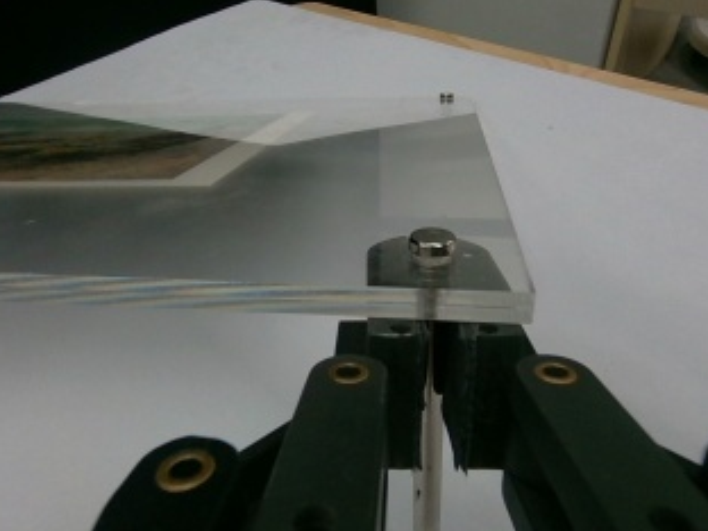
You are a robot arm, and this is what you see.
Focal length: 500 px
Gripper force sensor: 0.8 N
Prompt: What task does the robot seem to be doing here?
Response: It seems to be grasping or handling a clear acrylic picture frame.

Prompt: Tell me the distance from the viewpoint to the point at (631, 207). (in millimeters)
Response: 208 mm

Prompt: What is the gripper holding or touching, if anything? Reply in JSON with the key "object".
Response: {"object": "clear acrylic frame"}

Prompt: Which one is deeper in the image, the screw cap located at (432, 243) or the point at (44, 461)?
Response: the point at (44, 461)

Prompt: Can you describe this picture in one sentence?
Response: A dark two-fingered gripper is at the edge of a clear acrylic panel with small shiny metal fasteners at its corners and a picture visible in it, above a white surface.

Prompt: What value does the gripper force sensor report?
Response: 0.8 N

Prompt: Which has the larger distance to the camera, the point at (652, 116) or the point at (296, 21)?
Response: the point at (296, 21)

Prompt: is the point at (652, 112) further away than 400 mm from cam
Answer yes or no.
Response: no

